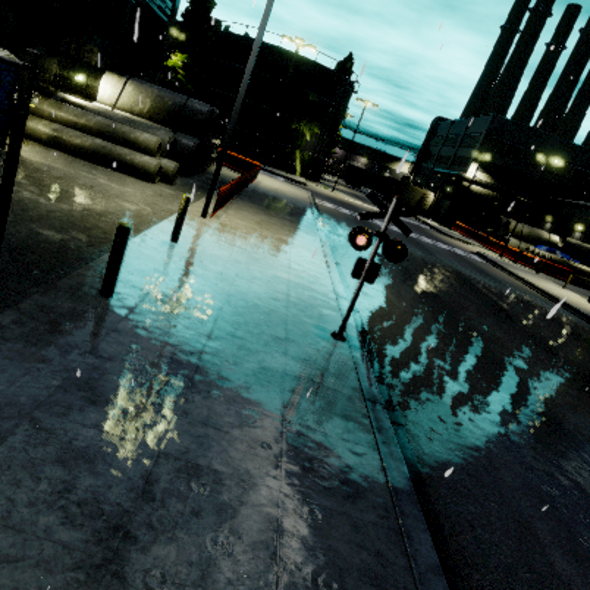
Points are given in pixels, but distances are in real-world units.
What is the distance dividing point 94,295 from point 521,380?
10.1m

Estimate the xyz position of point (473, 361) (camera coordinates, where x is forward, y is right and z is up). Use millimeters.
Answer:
(11951, 4356, -1616)

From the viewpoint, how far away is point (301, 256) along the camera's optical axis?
49.1 ft

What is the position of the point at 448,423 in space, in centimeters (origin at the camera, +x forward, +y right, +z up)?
(817, 255, -213)

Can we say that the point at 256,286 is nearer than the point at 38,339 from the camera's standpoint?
No

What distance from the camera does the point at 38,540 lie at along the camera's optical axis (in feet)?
10.8

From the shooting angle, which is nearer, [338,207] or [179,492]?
[179,492]

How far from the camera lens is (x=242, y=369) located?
669cm

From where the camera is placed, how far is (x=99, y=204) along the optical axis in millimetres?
12593

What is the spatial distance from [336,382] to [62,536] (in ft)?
15.3

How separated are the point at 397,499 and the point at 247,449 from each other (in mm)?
1697

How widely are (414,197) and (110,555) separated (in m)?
63.4

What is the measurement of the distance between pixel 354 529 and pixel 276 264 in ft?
28.9

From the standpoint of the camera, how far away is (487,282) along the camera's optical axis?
26.9 metres

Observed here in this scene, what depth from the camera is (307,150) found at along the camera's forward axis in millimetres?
53981

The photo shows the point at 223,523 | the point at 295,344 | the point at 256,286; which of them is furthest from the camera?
the point at 256,286

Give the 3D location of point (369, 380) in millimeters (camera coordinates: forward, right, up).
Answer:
(7853, 1192, -1388)

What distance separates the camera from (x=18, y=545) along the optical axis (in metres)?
3.21

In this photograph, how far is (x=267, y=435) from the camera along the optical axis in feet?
17.9

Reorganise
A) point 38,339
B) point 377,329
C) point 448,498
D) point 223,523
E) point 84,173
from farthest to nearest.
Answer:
1. point 84,173
2. point 377,329
3. point 448,498
4. point 38,339
5. point 223,523

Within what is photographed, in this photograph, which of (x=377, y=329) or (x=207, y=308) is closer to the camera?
(x=207, y=308)

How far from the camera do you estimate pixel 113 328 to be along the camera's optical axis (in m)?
6.40

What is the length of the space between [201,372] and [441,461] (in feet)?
11.9
